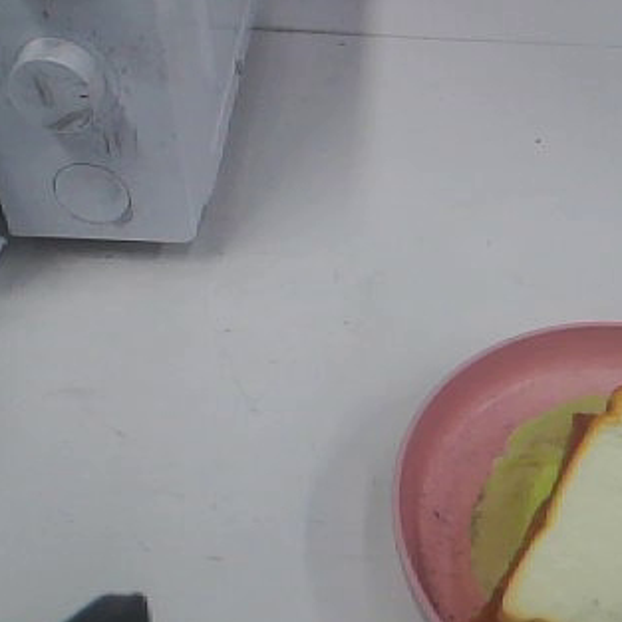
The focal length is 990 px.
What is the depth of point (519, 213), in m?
0.567
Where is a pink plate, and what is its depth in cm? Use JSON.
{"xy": [539, 372], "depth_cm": 46.1}
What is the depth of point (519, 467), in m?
0.417
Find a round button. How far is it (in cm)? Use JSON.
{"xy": [92, 193], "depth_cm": 48.5}
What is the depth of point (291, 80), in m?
0.644
